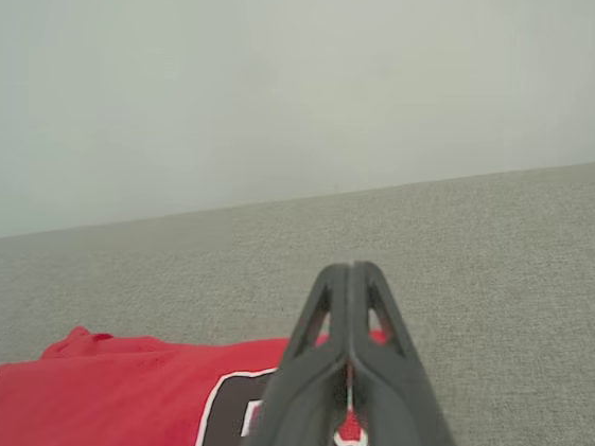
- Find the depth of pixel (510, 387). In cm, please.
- 21.2 centimetres, roughly.
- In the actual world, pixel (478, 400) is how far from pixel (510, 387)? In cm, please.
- That's roughly 1.6 centimetres.
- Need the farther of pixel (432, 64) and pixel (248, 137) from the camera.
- Pixel (248, 137), it's more distant.
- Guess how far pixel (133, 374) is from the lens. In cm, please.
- Close to 25.0 centimetres.
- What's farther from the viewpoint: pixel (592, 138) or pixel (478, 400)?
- Pixel (592, 138) is the farther one.
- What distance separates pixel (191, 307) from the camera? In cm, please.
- Roughly 33.3 centimetres.
